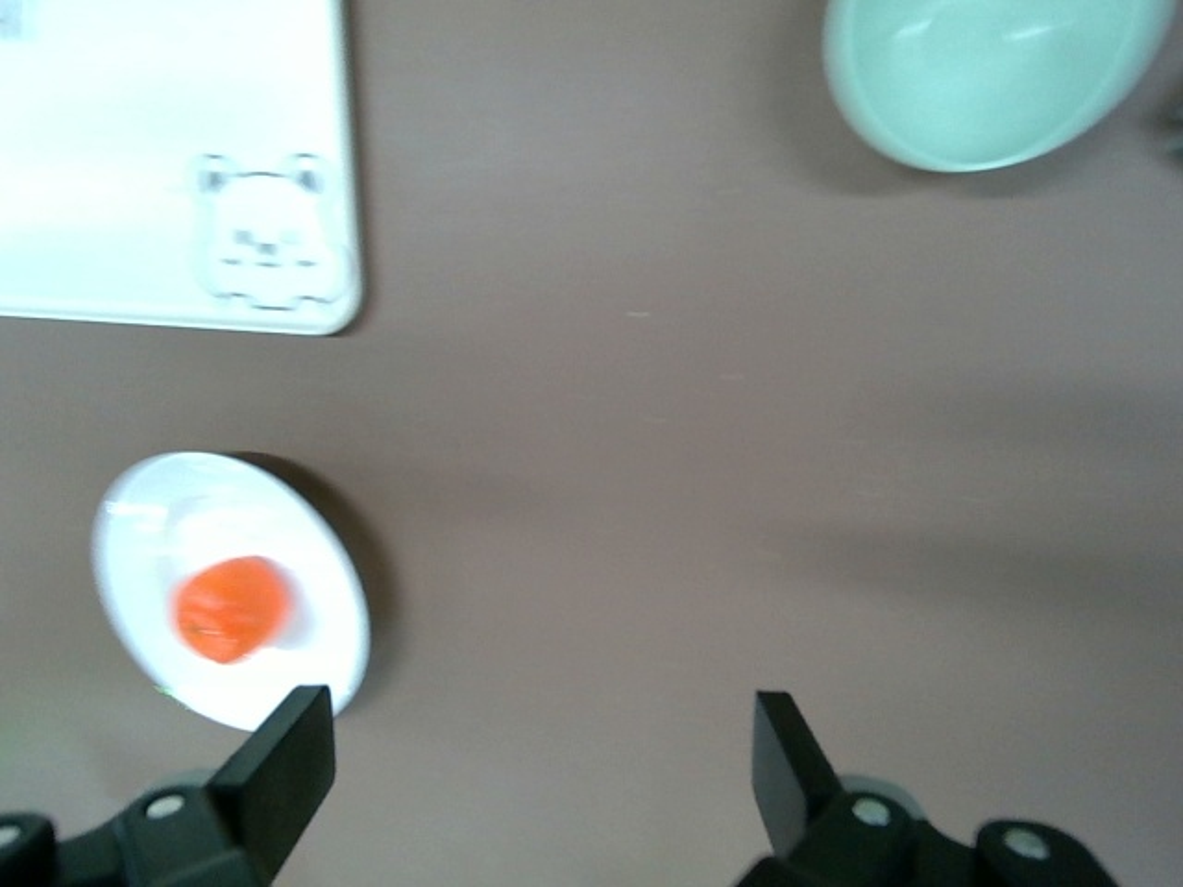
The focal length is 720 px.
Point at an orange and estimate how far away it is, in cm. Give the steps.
Location: (231, 607)
Edges: (209, 568), (257, 649)
Size in pixels = √((257 - 209)² + (649 - 568)²) = 94 px
Physical size ≈ 6.6 cm
Depth = focal length × physical size / size in pixels = 720 × 6.6 / 94 = 50.6 cm
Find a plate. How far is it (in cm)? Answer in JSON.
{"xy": [139, 536], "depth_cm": 53.9}
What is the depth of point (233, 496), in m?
0.52
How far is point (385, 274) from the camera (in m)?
0.45
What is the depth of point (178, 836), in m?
0.10
